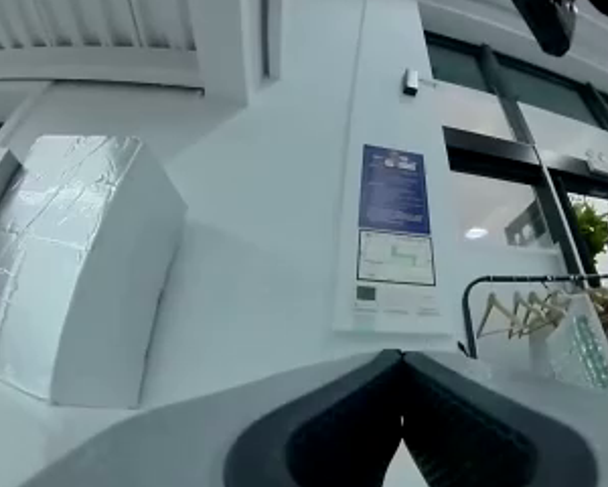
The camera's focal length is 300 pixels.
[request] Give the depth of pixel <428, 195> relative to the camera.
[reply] I'd say 127.0 cm.
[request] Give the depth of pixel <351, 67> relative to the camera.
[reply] I'd say 175.5 cm.
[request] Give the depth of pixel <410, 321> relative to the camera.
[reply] I'd say 101.2 cm.
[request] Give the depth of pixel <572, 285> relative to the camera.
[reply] I'd say 100.3 cm.
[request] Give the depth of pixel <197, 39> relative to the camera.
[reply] I'd say 123.6 cm.
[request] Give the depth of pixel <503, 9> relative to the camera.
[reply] I'd say 246.3 cm.
